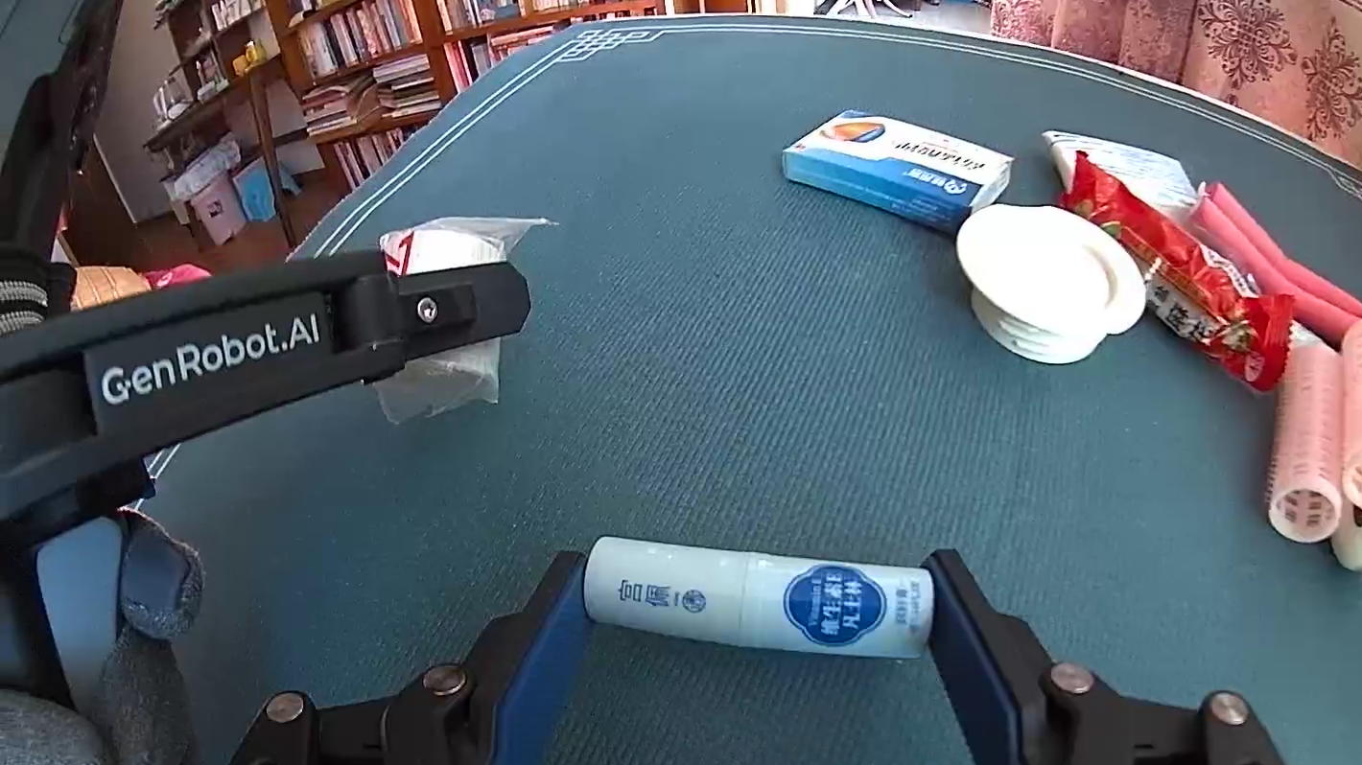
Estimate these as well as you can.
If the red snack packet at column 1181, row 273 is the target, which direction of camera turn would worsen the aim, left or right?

left

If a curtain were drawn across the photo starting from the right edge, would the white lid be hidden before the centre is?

yes

